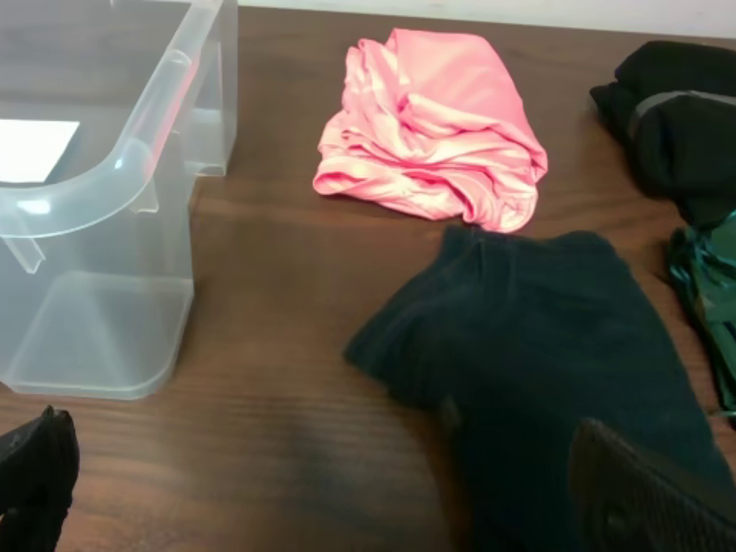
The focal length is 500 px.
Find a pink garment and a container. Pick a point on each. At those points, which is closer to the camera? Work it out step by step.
Pink garment: pixel (430, 147), depth ≈ 32.2 cm
Container: pixel (14, 282), depth ≈ 15.6 cm
Comparison: 15.6 < 32.2
Closer to the camera: container
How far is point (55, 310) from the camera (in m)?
0.169
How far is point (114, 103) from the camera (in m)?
0.382
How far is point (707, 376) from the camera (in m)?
0.247
